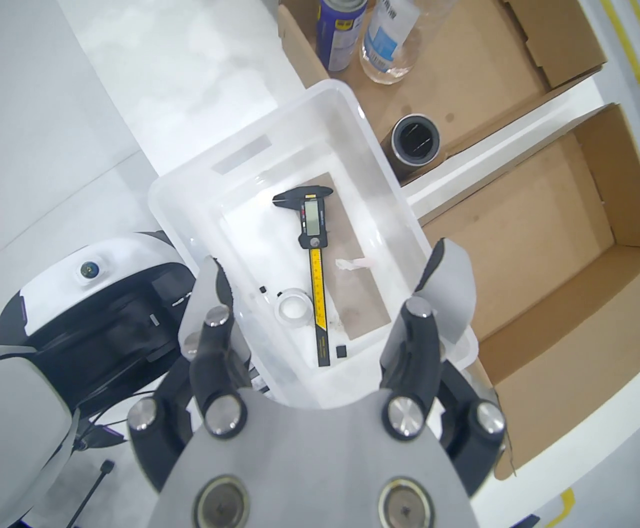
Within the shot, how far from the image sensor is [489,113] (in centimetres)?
29.5

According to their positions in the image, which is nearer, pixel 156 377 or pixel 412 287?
pixel 412 287

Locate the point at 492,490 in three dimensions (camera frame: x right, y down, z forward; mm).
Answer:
(306, 415, 377)

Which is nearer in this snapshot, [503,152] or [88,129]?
[503,152]

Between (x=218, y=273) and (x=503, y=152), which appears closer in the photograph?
(x=218, y=273)

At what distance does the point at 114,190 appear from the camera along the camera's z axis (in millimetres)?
952

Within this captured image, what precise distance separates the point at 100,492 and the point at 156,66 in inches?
76.38

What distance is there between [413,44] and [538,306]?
0.37 meters

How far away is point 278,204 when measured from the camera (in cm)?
28.9

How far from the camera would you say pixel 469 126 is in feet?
0.97

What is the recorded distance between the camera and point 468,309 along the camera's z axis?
0.09 m

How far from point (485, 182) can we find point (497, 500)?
555 millimetres

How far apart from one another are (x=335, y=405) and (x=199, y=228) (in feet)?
0.99

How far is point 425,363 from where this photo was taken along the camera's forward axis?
7.2 centimetres

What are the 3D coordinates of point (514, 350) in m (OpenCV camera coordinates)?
(0.252, 0.124, 0.294)

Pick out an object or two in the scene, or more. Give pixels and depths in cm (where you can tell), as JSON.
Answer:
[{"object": "black-and-yellow digital caliper", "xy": [313, 224], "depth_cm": 28.6}, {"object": "clear plastic bin", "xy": [380, 155]}]

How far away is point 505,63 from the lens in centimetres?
28.8

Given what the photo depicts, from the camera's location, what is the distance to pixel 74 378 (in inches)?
24.88
